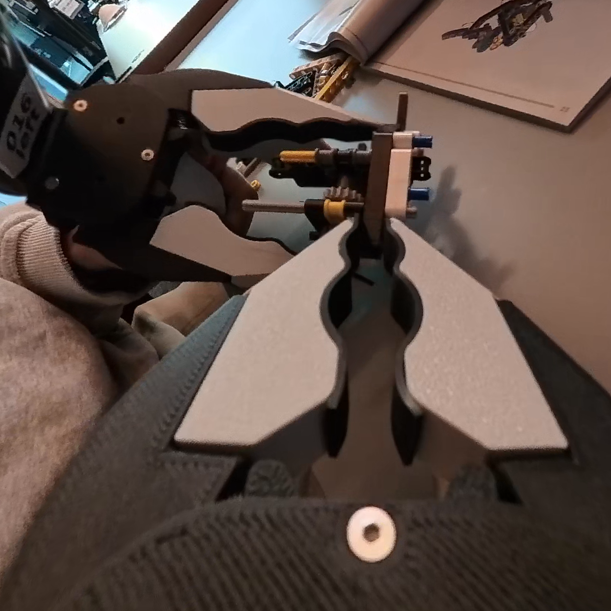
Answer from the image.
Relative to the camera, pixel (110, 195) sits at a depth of 194 mm.
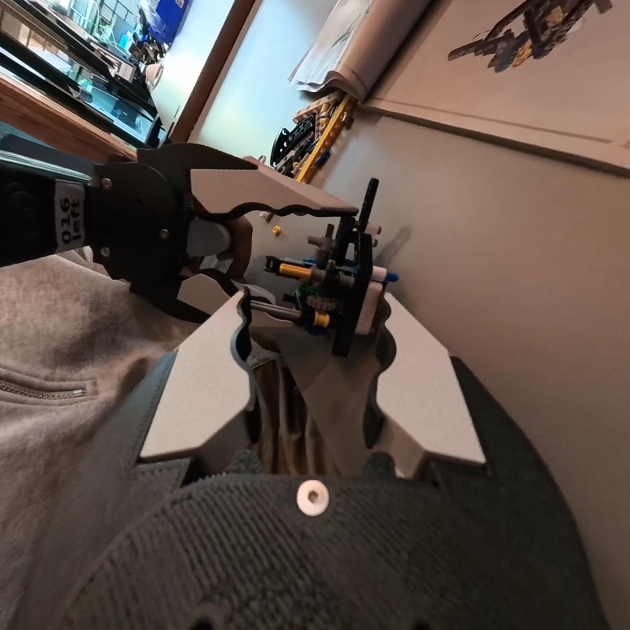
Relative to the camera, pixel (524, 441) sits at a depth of 64 mm.
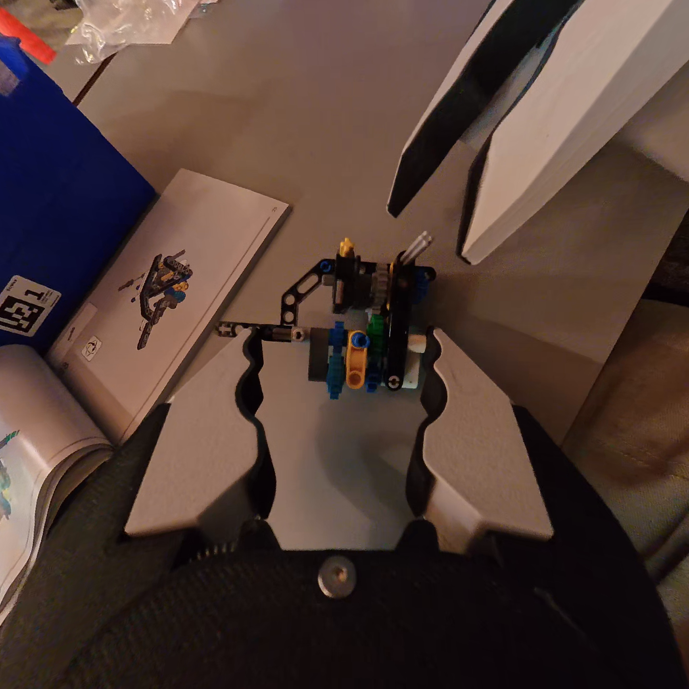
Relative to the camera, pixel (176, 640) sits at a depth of 42 mm.
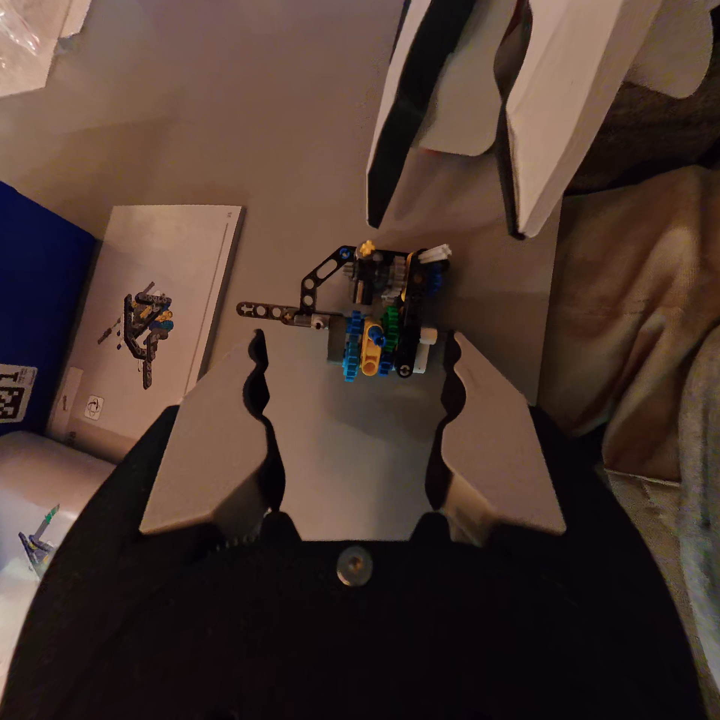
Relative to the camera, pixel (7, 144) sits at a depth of 313 mm.
